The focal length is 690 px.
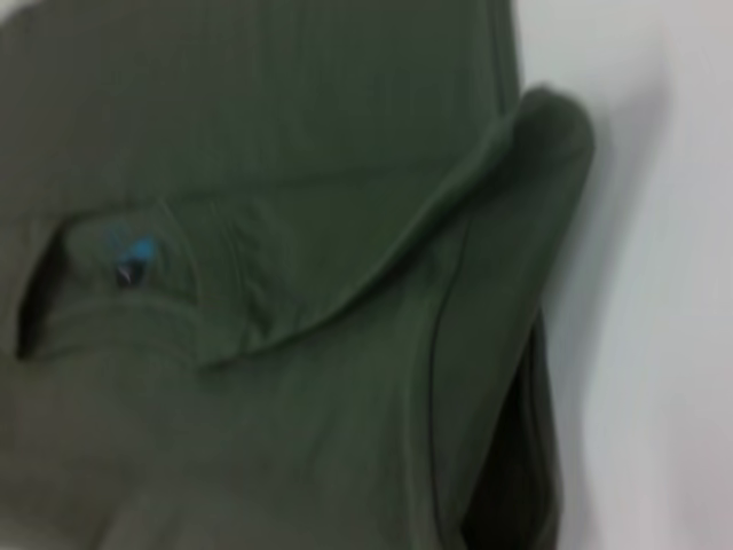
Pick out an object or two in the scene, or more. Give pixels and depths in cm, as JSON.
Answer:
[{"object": "shirt", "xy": [288, 115], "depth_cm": 36.3}]

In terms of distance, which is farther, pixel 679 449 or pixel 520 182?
pixel 520 182

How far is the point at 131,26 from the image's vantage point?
1.519 feet

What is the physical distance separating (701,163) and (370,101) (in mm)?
153

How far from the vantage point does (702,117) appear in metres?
0.25

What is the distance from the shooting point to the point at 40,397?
401 mm

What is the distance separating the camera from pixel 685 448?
225 mm

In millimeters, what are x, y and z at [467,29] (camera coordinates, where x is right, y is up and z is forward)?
(43, 113, 317)

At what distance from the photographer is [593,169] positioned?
0.27 meters

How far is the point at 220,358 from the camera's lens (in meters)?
0.34

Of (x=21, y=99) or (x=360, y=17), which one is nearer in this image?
(x=360, y=17)

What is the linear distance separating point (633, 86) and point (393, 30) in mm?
125

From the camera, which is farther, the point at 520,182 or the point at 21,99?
the point at 21,99

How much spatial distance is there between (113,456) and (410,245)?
0.19m

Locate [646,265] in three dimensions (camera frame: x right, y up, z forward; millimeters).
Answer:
(97, 4, 247)

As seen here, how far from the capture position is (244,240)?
35.2 cm

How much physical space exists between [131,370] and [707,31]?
1.007 feet

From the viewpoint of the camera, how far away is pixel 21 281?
0.44m
